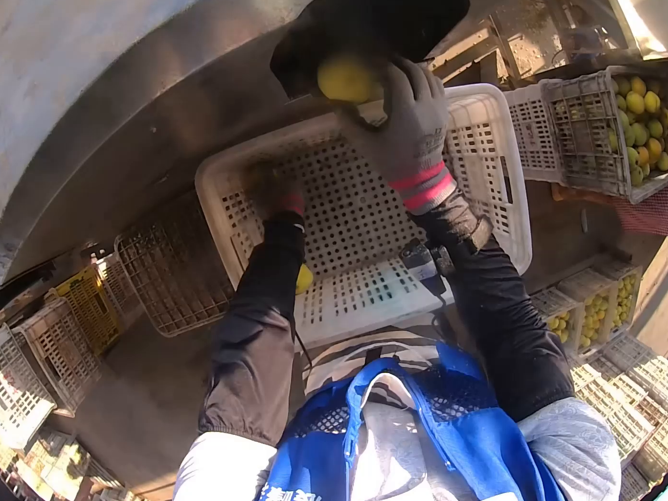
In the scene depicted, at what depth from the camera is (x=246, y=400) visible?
25.1 cm

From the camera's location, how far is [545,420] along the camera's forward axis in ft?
0.628

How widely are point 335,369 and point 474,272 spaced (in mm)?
394

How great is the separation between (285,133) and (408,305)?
36.5cm

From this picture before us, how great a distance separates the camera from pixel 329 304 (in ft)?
2.009

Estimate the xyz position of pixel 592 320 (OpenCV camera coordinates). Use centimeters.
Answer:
(159.1, 44.5, 126.2)

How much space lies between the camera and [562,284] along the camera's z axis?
4.805 ft

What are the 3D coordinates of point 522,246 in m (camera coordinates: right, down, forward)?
(0.362, -0.008, 0.487)

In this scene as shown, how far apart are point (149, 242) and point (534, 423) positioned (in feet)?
3.146

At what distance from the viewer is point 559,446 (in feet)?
0.500

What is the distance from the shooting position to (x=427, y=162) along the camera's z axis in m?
0.270

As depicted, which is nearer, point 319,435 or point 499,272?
point 319,435

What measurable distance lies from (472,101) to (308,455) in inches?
23.83

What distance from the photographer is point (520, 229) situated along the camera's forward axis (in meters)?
0.478

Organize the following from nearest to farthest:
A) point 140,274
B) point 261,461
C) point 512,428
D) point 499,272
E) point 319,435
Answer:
point 512,428 < point 261,461 < point 319,435 < point 499,272 < point 140,274

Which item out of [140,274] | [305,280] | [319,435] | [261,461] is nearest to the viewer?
[261,461]

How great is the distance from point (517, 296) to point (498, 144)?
0.307 metres

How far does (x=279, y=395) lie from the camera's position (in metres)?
0.280

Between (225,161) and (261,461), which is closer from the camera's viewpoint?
(261,461)

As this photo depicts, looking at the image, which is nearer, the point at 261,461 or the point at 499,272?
the point at 261,461

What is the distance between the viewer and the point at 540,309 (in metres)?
1.370

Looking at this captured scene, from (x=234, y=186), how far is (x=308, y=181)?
193 mm

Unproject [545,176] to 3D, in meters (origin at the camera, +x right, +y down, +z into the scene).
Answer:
(0.694, -0.248, 0.768)
